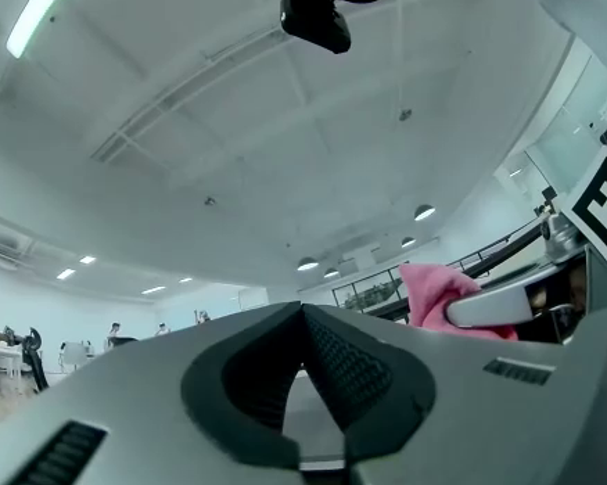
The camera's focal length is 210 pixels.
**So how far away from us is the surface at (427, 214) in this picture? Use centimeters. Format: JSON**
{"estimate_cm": 440.7}

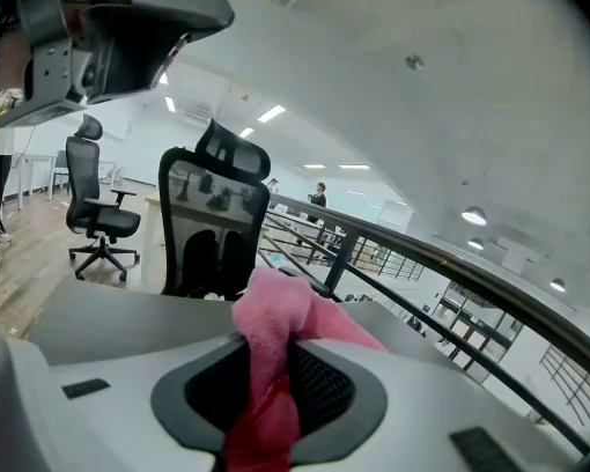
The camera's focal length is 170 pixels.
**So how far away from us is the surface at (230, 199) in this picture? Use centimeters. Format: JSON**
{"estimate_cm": 67.5}

